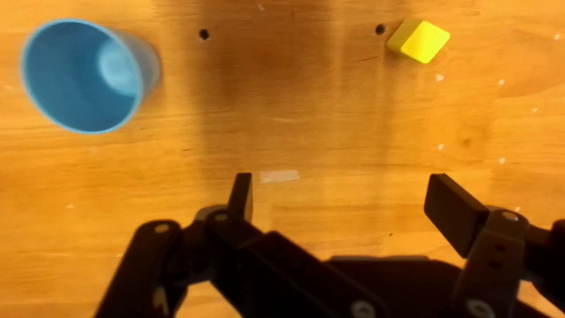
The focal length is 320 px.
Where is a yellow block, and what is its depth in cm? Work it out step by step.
Position in the image: (425, 42)
Endpoints: (397, 29), (438, 51)
Apparent size = sqrt((438 - 397)**2 + (51 - 29)**2) = 47 px
Physical size ~ 4.0 cm
Depth = focal length * physical size / apparent size = 320 * 4.0 / 47 = 27.2 cm
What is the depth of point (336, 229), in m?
0.355
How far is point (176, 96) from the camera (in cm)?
30.1
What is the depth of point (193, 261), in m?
0.111
